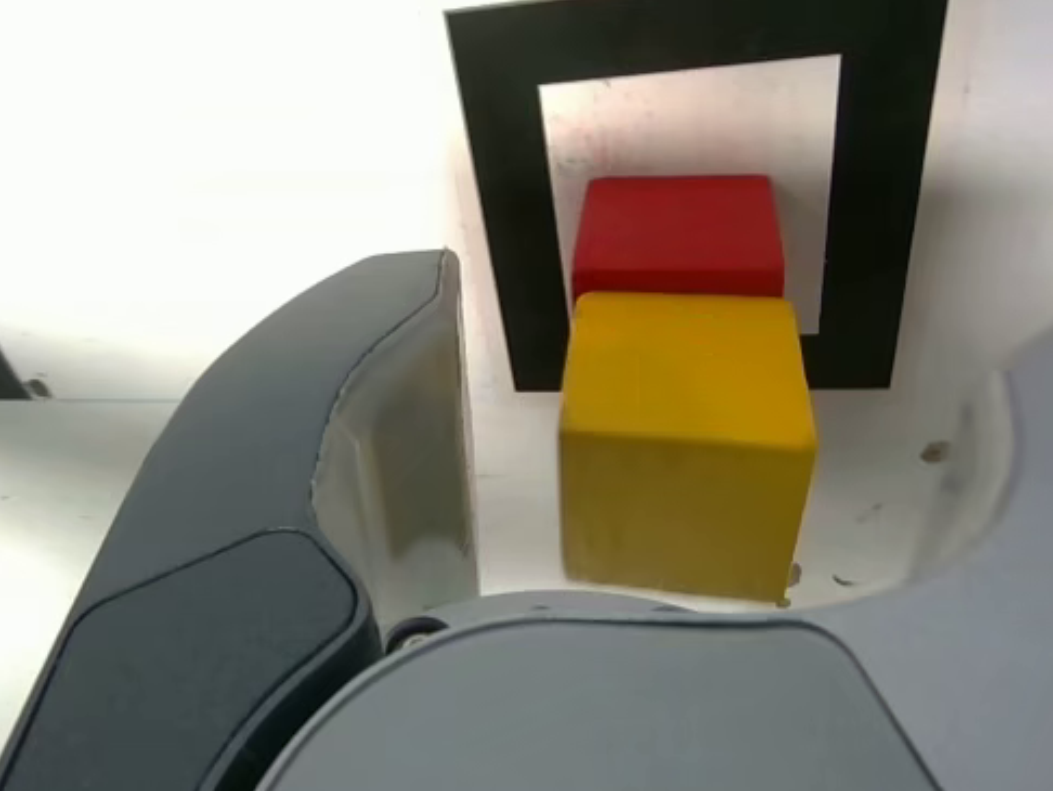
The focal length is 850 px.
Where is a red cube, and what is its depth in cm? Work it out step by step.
Location: (683, 237)
Endpoints: (576, 237), (778, 235)
Span in the image = √((778 − 576)² + (237 − 235)²) = 202 px
True span ≈ 4.0 cm
Distance from the camera = focal length × true span ÷ span in the image = 850 × 4.0 ÷ 202 = 16.8 cm
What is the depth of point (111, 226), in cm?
23.5
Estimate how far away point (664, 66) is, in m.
0.178
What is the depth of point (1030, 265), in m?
0.187
